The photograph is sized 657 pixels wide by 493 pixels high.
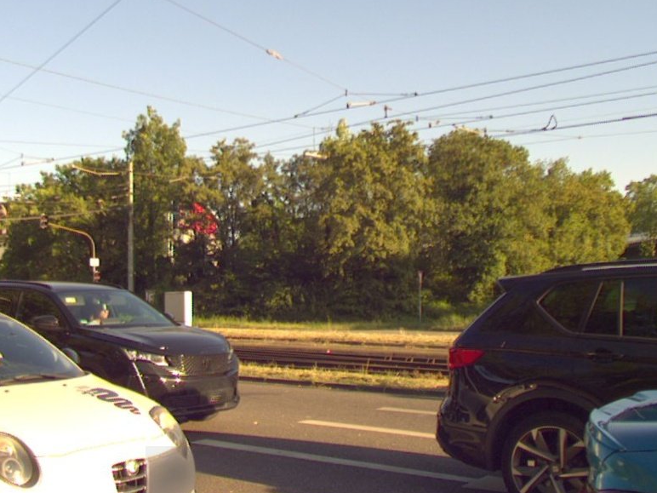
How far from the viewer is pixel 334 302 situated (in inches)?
1920

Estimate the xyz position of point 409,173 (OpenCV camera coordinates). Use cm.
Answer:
(455, -407, 4961)

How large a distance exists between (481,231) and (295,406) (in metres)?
38.3

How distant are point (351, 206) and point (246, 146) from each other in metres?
9.63

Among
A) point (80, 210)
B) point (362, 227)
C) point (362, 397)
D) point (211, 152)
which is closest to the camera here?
point (362, 397)

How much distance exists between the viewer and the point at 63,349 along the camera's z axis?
18.1 feet

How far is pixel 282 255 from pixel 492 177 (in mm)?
13362

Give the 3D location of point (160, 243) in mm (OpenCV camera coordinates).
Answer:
(-13119, -271, 65364)

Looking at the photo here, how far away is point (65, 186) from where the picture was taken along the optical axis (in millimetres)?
67527

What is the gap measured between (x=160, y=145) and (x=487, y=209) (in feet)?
78.8

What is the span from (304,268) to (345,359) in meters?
32.1

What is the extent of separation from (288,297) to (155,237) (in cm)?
1569

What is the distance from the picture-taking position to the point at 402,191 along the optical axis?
47.4 meters

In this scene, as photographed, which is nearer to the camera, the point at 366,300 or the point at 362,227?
the point at 366,300

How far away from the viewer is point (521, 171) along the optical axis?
5165 cm

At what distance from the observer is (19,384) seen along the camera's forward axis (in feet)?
14.7

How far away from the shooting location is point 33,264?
217 feet

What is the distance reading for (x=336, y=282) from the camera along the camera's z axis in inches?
2108

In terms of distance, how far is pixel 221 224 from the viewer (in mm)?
56529

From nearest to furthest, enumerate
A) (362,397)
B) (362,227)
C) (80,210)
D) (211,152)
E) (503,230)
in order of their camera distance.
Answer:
(362,397) → (503,230) → (362,227) → (211,152) → (80,210)

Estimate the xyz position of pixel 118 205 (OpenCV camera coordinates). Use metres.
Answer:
(-15.92, -3.05, 63.34)

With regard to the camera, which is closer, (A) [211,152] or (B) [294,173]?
(A) [211,152]

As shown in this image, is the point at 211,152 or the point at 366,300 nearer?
the point at 366,300
